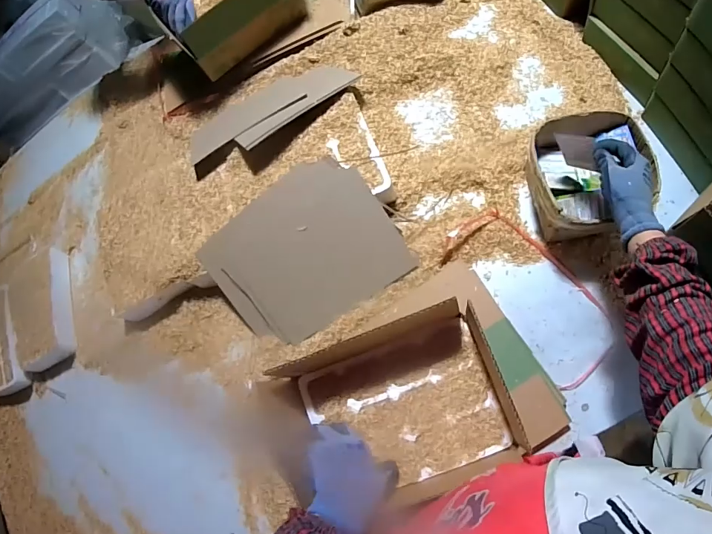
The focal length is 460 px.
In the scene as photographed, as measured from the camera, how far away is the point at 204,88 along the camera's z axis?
2.995 ft

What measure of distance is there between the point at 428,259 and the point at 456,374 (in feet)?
0.675

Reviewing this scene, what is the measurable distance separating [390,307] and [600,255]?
1.119 ft

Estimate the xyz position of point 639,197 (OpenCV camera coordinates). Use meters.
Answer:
(0.326, -0.082, 0.450)

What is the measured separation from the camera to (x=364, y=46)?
81.0 cm

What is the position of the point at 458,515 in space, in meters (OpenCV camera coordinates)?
(0.078, 0.210, 0.336)

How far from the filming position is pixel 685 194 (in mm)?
624

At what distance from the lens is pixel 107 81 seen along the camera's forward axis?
41.47 inches

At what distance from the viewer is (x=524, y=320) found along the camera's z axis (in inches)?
25.96

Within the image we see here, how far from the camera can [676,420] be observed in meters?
0.302

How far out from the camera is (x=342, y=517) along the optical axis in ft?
1.367

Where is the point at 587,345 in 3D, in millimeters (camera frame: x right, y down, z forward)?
(351, 123, 626)

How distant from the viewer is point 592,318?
63.4cm

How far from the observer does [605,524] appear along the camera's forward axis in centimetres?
21.5

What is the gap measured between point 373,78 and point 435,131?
162 millimetres

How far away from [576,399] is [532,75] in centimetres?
58.9

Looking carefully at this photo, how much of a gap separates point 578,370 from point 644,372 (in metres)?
0.232

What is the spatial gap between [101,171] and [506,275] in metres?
0.955
